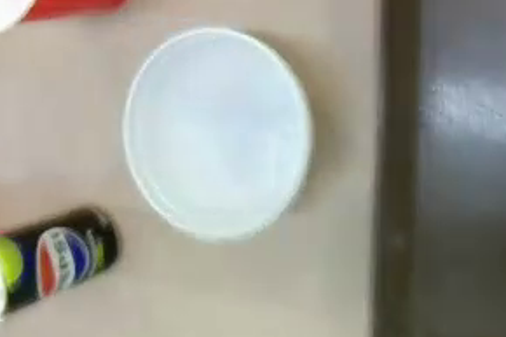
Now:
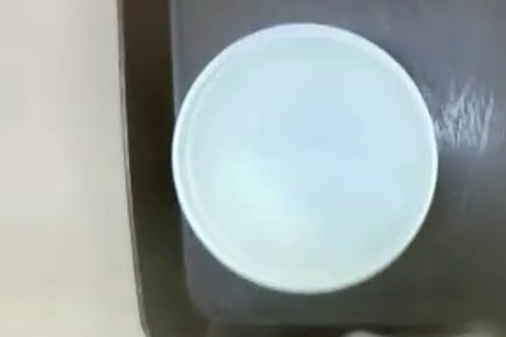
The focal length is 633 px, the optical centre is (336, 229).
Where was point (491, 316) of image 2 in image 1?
out of view
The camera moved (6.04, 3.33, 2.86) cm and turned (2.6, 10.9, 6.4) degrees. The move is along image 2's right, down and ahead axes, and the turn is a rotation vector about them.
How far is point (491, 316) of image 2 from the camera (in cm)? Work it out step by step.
In image 1: out of view, so can't triangulate
Estimated depth ≈ 32.5 cm
